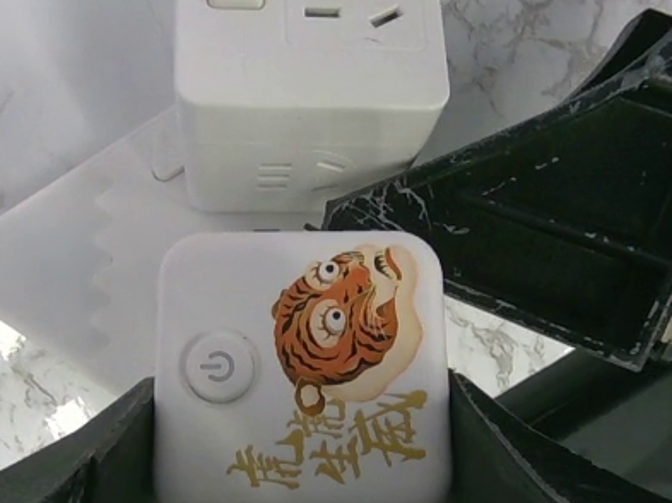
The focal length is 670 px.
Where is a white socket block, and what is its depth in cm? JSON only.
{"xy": [300, 375], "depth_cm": 12.7}
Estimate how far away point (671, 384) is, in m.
0.33
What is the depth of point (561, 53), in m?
0.27
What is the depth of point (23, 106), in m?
0.22
